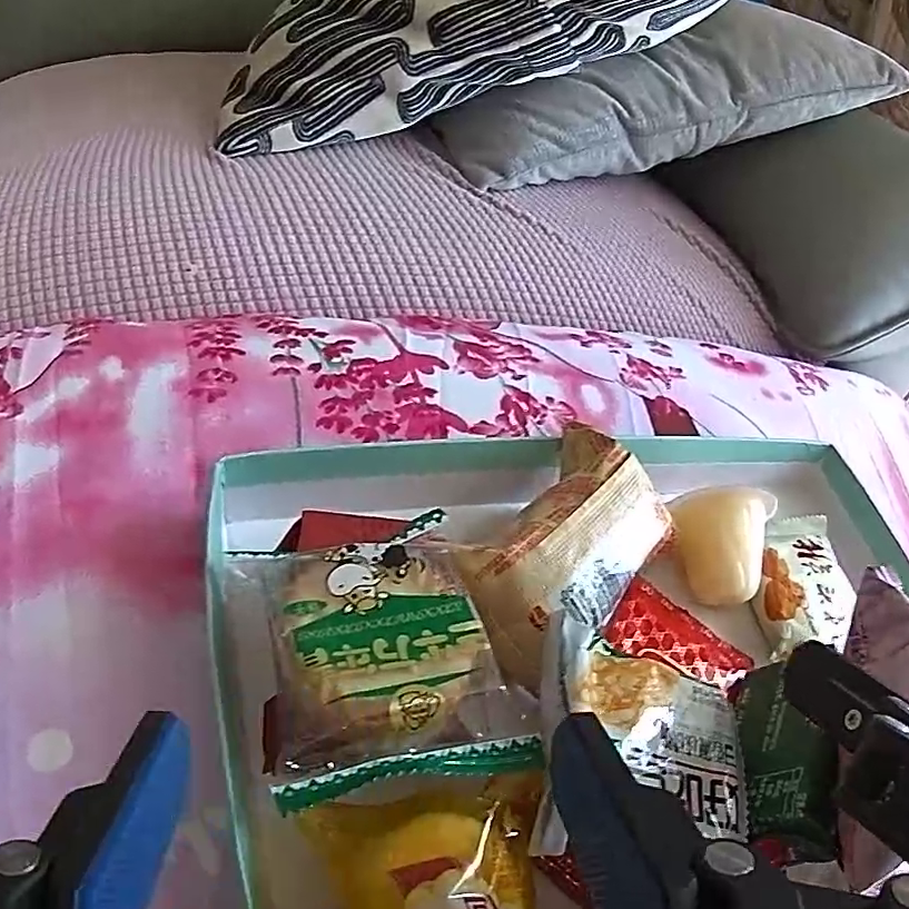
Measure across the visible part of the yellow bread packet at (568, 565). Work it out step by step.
True span ≈ 4.0 cm
Endpoints: (516, 519), (614, 606)
Span in the image = √((614 − 516)² + (606 − 519)²) = 131 px
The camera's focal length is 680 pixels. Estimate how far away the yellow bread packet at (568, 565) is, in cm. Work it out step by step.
Depth = focal length × true span / span in the image = 680 × 4.0 / 131 = 20.8 cm
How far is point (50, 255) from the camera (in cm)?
32.2
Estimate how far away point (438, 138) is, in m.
0.425
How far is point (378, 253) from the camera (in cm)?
35.1
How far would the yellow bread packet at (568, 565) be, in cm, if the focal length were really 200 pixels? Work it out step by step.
Depth = focal length × true span / span in the image = 200 × 4.0 / 131 = 6.1 cm
